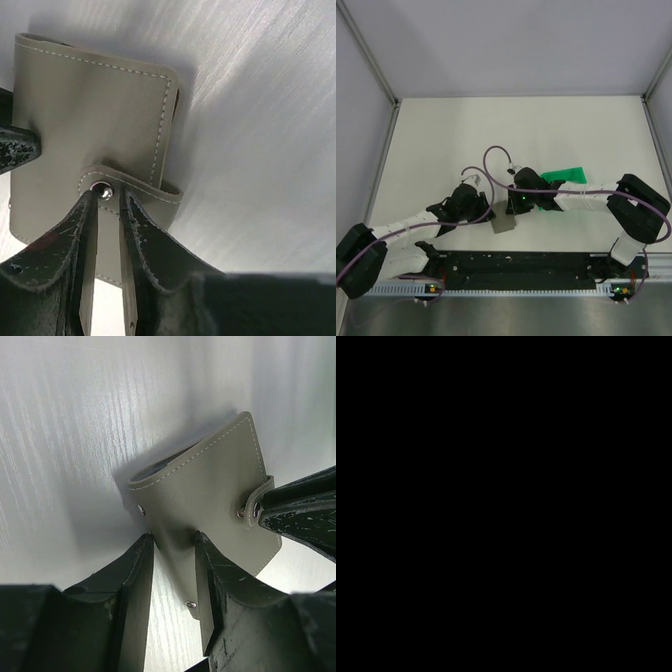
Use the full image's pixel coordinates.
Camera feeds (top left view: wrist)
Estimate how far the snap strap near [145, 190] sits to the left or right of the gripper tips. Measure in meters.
Roughly 0.015 meters right.
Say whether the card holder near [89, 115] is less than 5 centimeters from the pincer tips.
Yes.
